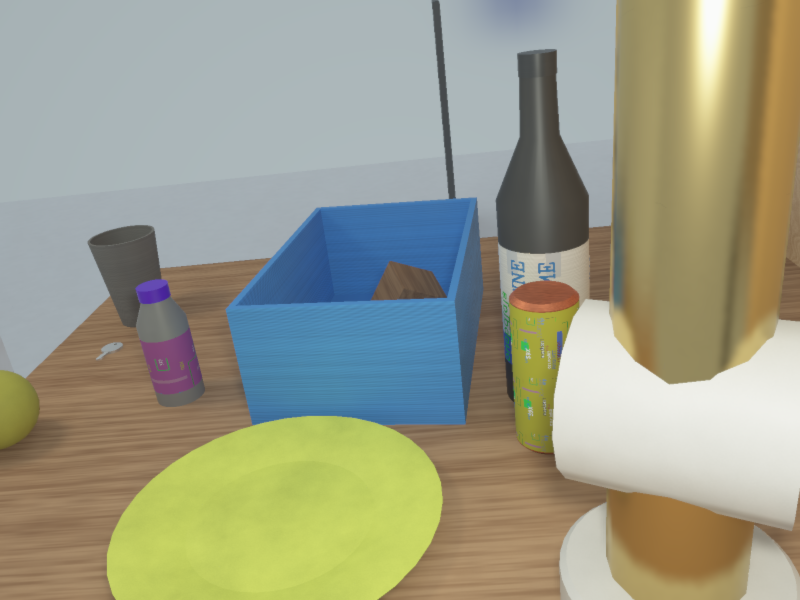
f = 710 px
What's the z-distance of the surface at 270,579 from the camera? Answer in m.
0.476
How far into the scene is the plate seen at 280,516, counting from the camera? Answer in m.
0.534
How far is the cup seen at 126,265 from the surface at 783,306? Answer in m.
0.756
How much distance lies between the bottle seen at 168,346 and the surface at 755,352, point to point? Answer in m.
0.531
